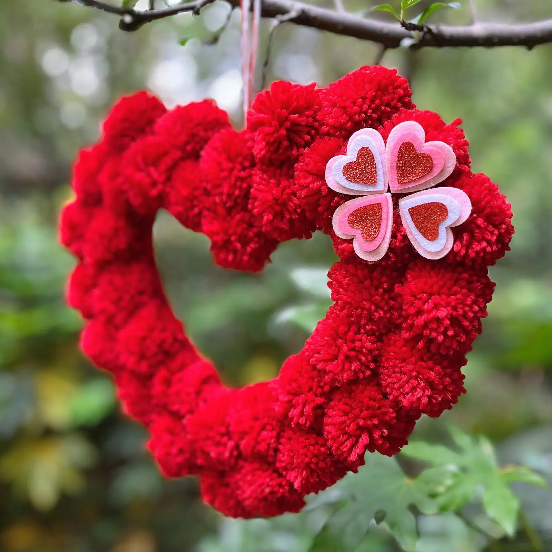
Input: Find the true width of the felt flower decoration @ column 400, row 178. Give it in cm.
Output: The felt flower decoration @ column 400, row 178: about 9.8 centimetres.
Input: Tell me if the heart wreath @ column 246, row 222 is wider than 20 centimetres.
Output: yes
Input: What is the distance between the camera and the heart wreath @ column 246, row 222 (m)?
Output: Maybe 0.581 metres.
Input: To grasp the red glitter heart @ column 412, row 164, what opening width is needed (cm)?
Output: Somewhere near 2.7 centimetres.
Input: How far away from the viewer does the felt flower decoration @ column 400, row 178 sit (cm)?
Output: It's 52.2 centimetres away.
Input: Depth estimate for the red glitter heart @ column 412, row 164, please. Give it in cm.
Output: I'd estimate 51.4 centimetres.
